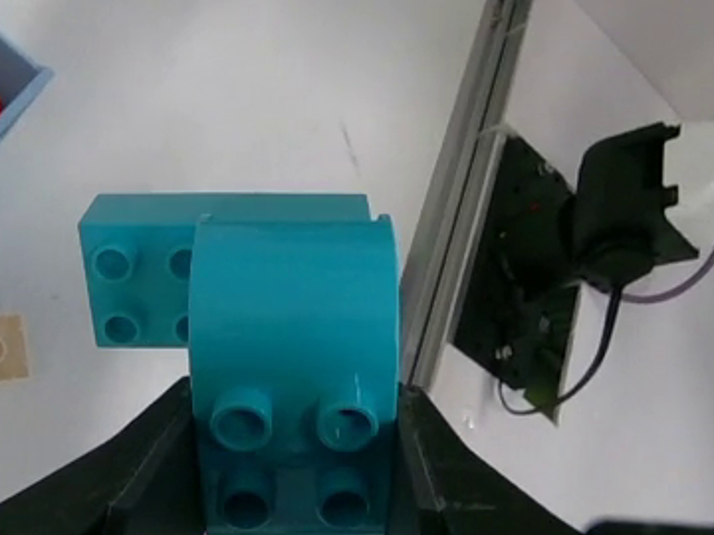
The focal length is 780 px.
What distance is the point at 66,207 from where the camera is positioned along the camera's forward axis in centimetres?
39.2

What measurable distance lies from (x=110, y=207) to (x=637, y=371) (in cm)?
59.2

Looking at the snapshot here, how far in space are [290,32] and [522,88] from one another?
22.6 cm

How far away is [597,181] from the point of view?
1.668 ft

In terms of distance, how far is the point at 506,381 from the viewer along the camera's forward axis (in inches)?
22.06

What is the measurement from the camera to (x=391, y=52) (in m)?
0.579

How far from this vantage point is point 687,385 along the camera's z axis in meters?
0.725

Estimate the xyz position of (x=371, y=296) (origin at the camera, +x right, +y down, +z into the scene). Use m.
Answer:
(0.002, 0.005, 0.120)

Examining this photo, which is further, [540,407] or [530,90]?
[530,90]

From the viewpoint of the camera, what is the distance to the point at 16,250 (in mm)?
370

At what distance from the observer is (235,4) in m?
0.495

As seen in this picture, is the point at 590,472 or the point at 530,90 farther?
the point at 530,90

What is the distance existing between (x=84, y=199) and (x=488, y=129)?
1.117 feet

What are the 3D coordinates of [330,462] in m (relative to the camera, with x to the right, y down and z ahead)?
(-0.004, 0.032, 0.127)

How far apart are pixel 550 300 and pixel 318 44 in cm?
26.1

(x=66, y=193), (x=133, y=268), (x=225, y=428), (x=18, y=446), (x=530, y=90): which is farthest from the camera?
(x=530, y=90)

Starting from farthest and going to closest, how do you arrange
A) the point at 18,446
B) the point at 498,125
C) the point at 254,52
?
the point at 498,125, the point at 254,52, the point at 18,446

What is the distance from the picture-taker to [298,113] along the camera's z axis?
0.507 metres

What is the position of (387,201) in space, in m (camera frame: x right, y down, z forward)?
(0.021, -0.045, 0.541)

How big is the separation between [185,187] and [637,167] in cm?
27.5

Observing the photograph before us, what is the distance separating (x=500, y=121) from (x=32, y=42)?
35.9 cm

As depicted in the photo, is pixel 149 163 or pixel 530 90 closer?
pixel 149 163

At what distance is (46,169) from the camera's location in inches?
15.36
